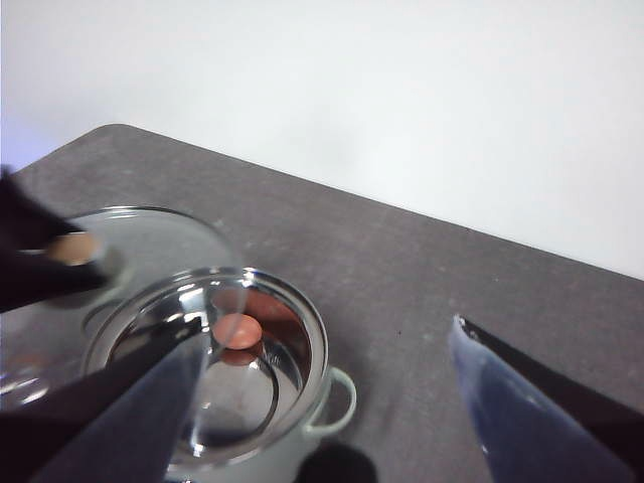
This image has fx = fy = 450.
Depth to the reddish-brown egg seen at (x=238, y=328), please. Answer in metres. Approximately 0.556 m.
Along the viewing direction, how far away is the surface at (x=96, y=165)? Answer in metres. Approximately 0.921 m.
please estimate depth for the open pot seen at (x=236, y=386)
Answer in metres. Approximately 0.533 m.
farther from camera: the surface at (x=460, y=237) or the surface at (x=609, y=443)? The surface at (x=460, y=237).
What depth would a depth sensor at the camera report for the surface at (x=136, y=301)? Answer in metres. Approximately 0.502 m.
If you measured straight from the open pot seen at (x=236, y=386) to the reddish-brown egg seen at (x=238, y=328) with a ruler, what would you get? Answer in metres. Approximately 0.068 m.
